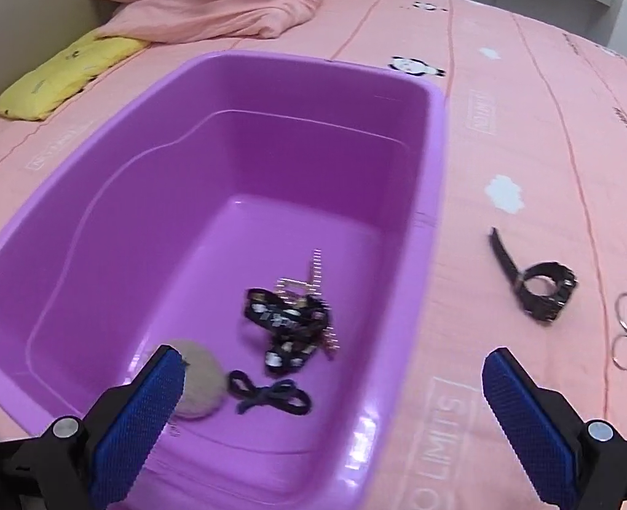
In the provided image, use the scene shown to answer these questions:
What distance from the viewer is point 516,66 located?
77.6 cm

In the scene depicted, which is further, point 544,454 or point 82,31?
point 82,31

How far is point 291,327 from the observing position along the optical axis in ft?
1.018

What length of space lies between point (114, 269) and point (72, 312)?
58mm

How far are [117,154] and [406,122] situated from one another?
0.850 ft

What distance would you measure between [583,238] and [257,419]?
47.3cm

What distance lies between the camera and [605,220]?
0.451 meters

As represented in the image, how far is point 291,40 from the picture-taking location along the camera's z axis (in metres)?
0.807

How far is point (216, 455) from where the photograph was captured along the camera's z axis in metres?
0.284

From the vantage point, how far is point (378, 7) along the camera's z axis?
101.4cm

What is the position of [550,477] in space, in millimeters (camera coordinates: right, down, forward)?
(52, 51, 61)

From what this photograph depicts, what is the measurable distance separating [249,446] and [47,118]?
0.771 m

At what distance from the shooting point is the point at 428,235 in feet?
0.615

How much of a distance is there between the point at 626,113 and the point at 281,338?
101.7 centimetres

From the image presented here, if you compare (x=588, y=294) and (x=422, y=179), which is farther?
(x=588, y=294)

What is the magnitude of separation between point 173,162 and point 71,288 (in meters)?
0.159

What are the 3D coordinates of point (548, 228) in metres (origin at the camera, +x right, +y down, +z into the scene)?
(0.319, -0.034, 0.441)

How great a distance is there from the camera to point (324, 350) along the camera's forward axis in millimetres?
344

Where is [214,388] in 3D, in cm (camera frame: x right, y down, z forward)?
(-8.3, 11.1, 29.3)

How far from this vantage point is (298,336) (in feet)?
1.057

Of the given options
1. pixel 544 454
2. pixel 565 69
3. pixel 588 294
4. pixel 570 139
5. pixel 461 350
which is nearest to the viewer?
pixel 544 454

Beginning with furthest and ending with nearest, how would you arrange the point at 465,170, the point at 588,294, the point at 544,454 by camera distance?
the point at 465,170
the point at 588,294
the point at 544,454

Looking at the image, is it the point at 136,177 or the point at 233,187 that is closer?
the point at 136,177
